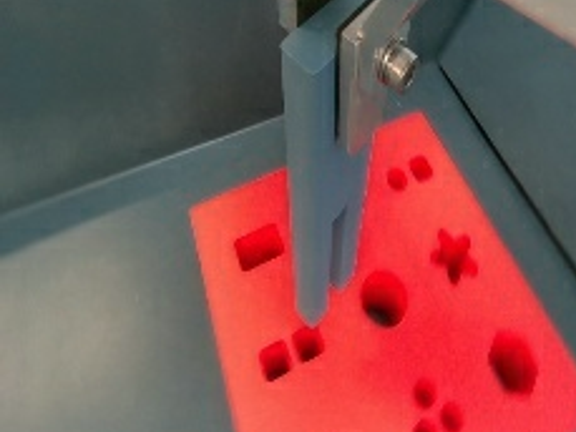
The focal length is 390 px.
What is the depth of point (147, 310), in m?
0.338
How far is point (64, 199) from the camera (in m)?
0.386
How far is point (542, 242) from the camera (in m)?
0.379
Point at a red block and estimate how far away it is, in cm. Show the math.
Pixel: (436, 378)
Edge pixels: (229, 400), (522, 278)
Span in the image = sqrt((522 - 229)^2 + (400 - 278)^2) = 317 px
Real span ≈ 23.0 cm
Distance = focal length * real span / span in the image = 390 * 23.0 / 317 = 28.3 cm
